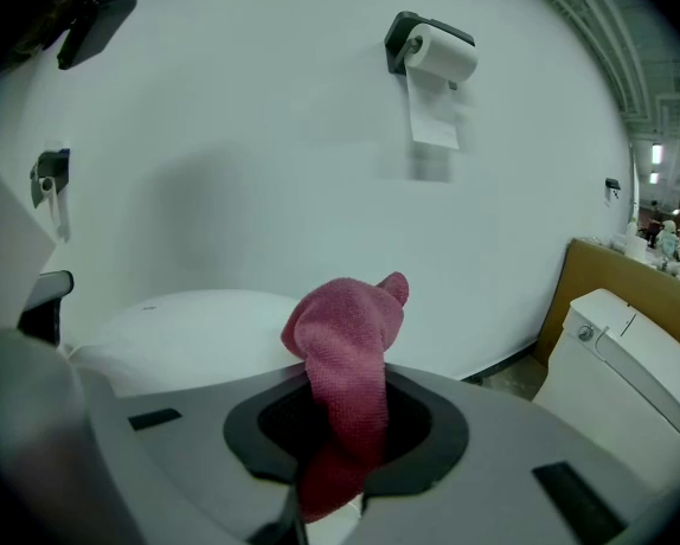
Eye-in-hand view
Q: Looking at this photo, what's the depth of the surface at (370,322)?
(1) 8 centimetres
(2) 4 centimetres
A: (1)
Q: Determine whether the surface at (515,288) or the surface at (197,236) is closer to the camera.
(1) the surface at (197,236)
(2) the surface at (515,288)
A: (1)
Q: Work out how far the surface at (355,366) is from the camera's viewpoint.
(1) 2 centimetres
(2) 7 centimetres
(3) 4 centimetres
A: (2)
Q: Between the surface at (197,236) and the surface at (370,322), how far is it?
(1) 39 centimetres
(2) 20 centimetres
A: (1)
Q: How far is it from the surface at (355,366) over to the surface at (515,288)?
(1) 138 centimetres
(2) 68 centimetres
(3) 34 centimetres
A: (2)
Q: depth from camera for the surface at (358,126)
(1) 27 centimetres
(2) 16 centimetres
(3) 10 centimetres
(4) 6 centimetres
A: (1)
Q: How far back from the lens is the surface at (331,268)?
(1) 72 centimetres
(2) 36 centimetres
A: (2)
